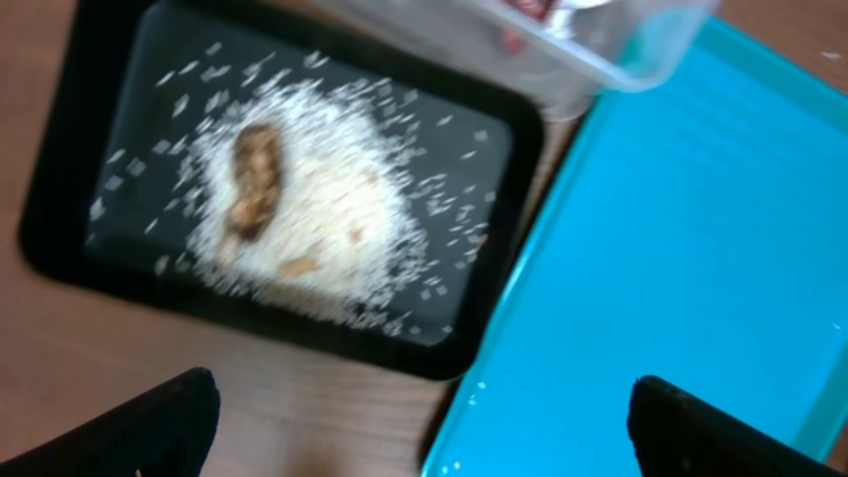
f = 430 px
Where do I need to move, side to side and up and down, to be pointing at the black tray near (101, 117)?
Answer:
19.5 cm left, then 2.5 cm up.
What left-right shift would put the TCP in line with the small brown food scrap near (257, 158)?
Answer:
9.9 cm left.
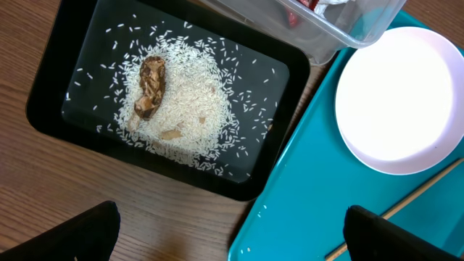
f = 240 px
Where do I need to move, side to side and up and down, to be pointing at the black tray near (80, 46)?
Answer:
17.8 cm left, then 4.1 cm up.
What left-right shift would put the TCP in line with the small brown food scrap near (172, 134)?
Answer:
7.4 cm left.
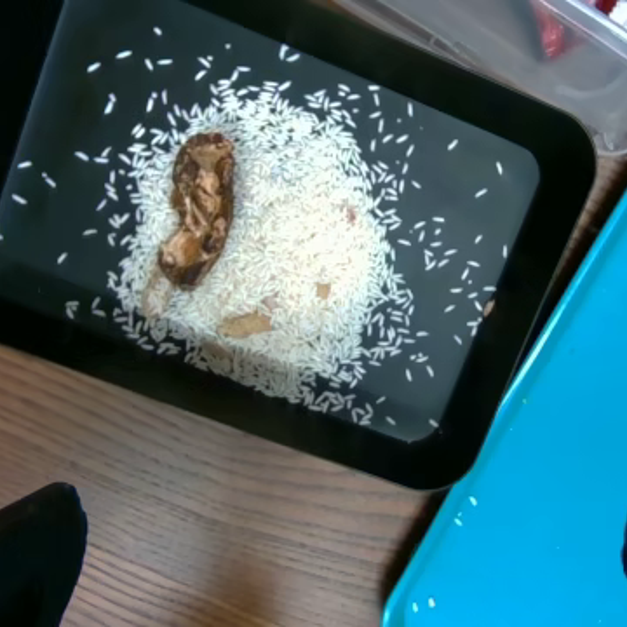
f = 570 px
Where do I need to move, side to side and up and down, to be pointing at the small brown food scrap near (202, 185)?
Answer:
6.9 cm left, then 1.2 cm up.
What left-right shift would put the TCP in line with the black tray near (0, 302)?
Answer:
17.7 cm left.
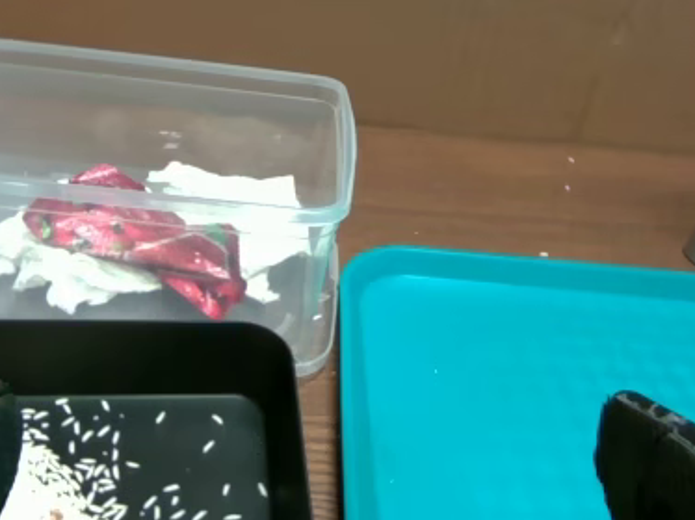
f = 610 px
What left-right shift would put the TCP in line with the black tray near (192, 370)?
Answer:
5.8 cm left.
